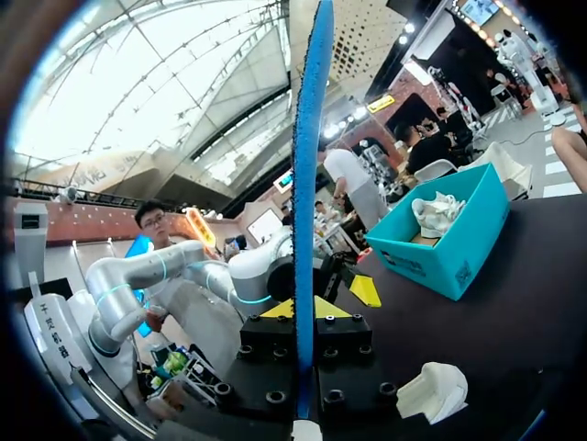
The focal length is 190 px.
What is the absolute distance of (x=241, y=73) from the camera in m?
3.808

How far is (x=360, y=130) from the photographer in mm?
5573

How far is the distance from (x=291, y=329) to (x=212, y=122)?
6.110 m

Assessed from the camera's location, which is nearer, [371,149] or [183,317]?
[183,317]

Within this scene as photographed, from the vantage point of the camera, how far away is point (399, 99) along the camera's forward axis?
4.471 m

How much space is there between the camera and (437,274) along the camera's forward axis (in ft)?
0.968

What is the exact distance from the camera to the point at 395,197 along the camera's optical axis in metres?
3.956

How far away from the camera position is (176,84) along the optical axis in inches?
104.94

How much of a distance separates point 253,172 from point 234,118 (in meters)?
2.253

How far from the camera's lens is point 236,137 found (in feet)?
18.681

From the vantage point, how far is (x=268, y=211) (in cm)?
707.1

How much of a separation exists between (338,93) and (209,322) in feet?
22.509

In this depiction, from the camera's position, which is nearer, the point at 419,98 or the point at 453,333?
the point at 453,333

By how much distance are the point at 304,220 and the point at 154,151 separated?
19.372 feet

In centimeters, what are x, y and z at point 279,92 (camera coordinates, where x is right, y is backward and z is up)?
(-93.9, -537.0, 452.3)

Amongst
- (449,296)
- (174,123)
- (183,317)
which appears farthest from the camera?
(174,123)

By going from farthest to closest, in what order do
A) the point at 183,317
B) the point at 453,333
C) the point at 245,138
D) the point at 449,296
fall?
the point at 245,138
the point at 183,317
the point at 449,296
the point at 453,333

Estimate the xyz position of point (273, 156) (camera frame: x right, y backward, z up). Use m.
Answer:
(-1.268, -6.980, 2.646)

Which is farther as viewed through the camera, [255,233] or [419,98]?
[255,233]

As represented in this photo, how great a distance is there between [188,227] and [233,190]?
10.338 feet

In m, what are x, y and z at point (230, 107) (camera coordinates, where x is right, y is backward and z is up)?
(-2.261, -4.615, 3.519)

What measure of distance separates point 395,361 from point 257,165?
7258mm

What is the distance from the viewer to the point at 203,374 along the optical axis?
53.51 inches
